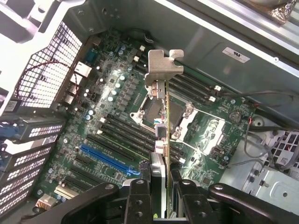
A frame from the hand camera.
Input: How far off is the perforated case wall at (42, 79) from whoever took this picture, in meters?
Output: About 0.228 metres.
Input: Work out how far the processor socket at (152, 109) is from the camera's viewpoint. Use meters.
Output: About 0.318 metres from the camera.
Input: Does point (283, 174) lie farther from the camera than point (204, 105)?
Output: no
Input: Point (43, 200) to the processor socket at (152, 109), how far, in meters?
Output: 0.232 metres
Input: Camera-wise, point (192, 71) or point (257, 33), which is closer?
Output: It looks like point (257, 33) is nearer.
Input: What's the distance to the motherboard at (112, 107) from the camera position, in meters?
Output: It's roughly 0.318 metres from the lens.
